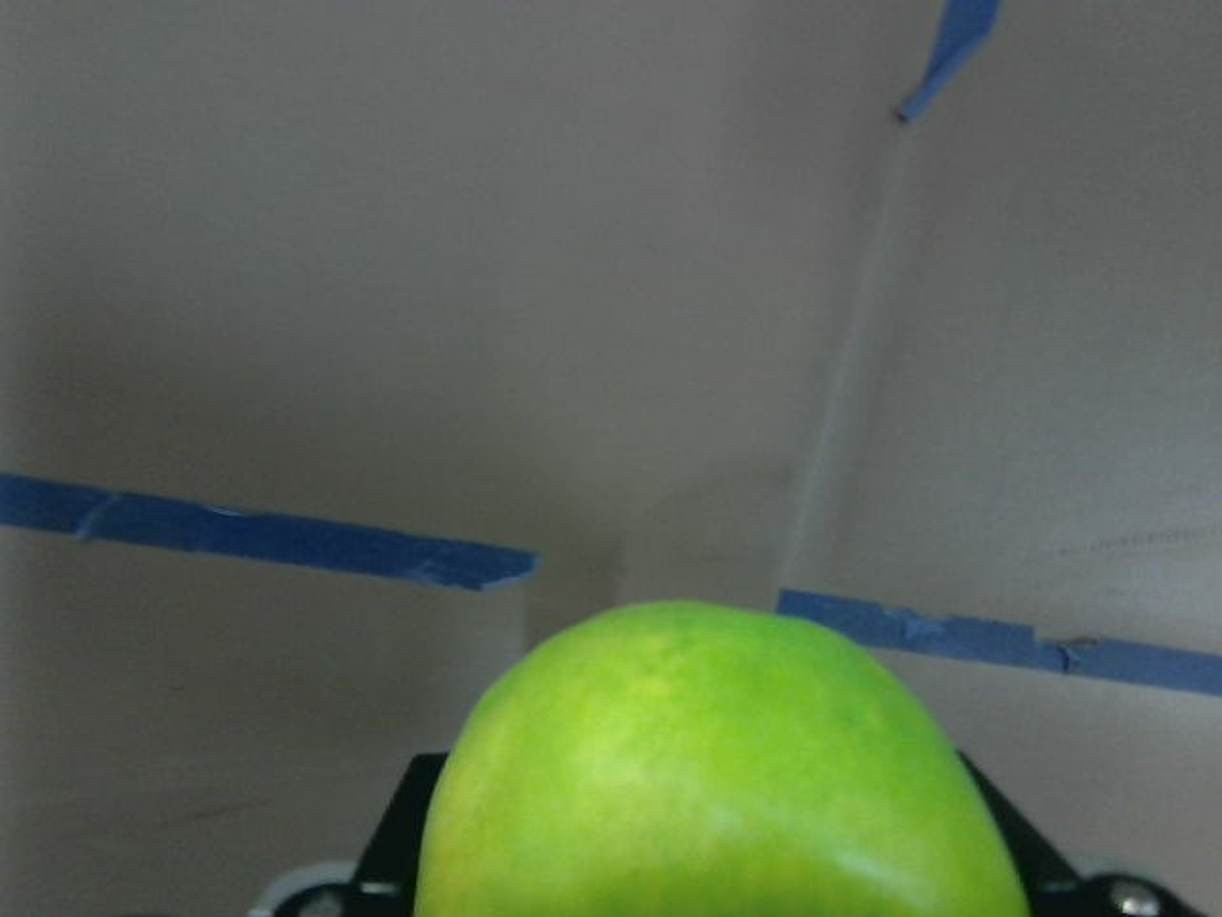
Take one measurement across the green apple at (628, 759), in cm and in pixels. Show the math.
Physical size ~ 8.0 cm
Edges: (449, 759), (957, 759)
Apparent size = 957 - 449 = 508 px
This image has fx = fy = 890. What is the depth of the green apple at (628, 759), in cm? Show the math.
Depth = focal length * physical size / apparent size = 890 * 8.0 / 508 = 14.0 cm
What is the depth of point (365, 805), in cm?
18.5
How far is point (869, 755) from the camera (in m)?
0.129
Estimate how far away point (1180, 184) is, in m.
0.170
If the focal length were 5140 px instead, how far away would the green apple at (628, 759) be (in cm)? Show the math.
Depth = focal length * physical size / apparent size = 5140 * 8.0 / 508 = 80.9 cm
